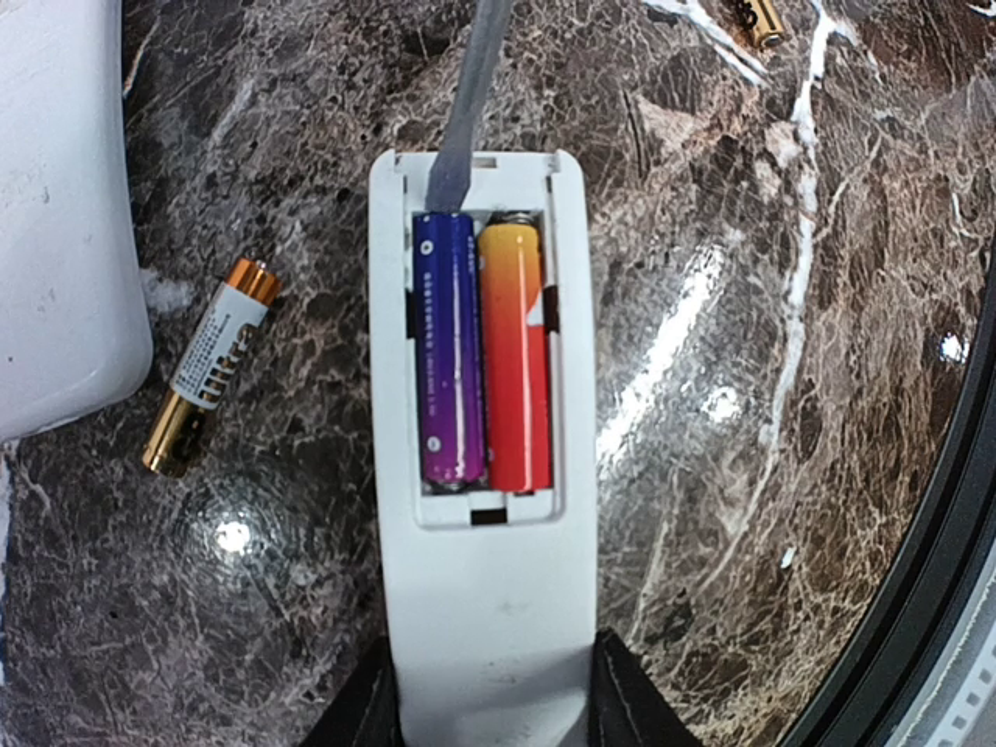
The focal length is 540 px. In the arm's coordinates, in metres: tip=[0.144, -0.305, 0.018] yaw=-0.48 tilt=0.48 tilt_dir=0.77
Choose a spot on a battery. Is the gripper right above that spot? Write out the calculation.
Battery: pixel (517, 374)
Spot straight below the gripper: (497, 658)
Gap right in the image: about 0.001 m
Gap up in the image: about 0.054 m
Image right, in the arm's axes = (cos(yaw), sin(yaw)) = (cos(-0.48), sin(-0.48)) = (0.887, -0.462)
Image up, in the arm's axes = (-sin(yaw), cos(yaw)) = (0.462, 0.887)
Move = gap right * image right + gap up * image up = 0.001 * (0.887, -0.462) + 0.054 * (0.462, 0.887) = (0.026, 0.047) m
Goal = tip + move = (0.144, -0.305) + (0.026, 0.047) = (0.170, -0.258) m
Distance to move = sqrt(0.026^2 + 0.047^2) = 0.054 m
Lined up (within 0.02 m)? 0.054 >= 0.02, so no
